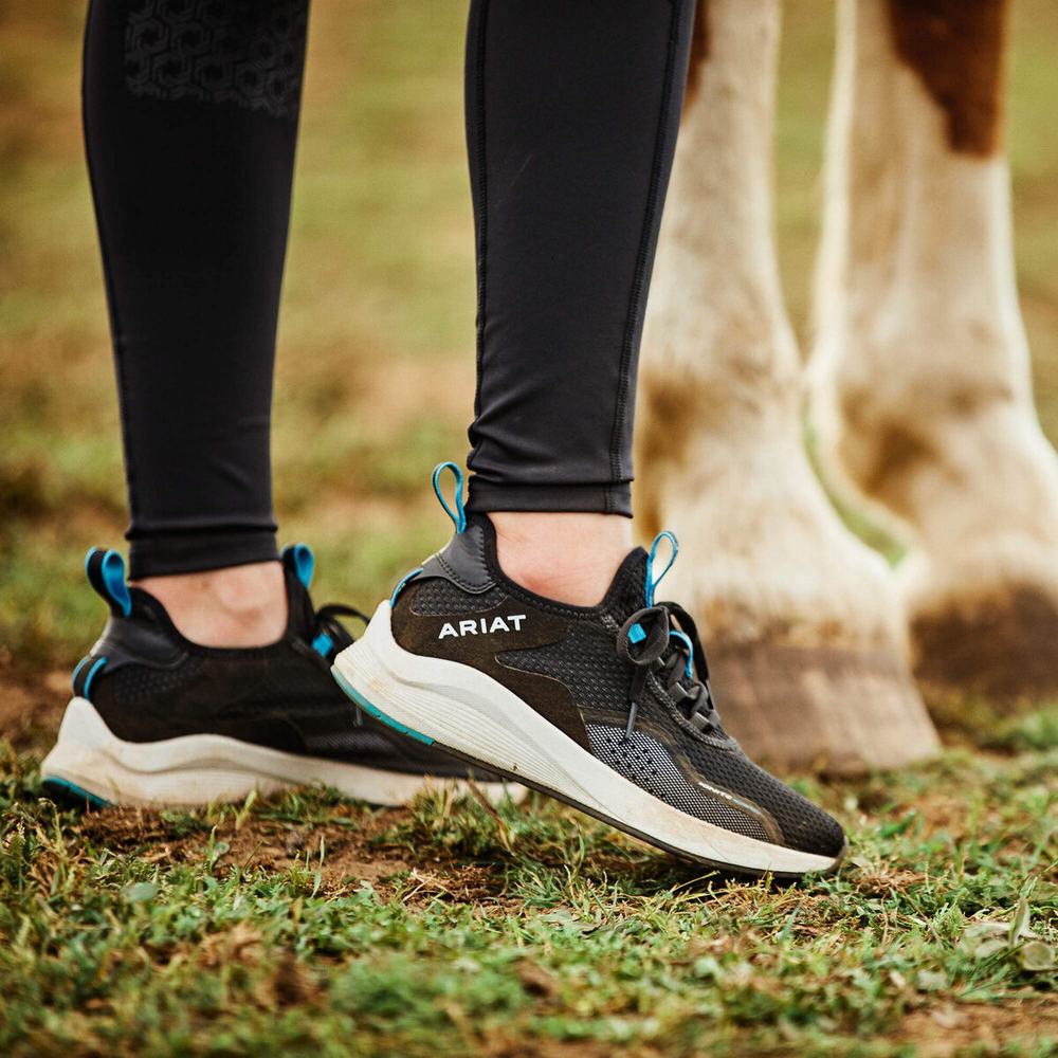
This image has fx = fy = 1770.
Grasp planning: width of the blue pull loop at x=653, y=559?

1.3 cm

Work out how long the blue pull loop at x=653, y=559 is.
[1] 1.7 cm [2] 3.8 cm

2

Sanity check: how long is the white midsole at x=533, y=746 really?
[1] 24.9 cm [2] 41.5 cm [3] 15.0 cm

1

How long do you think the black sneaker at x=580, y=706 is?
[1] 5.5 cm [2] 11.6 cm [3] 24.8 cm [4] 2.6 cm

3

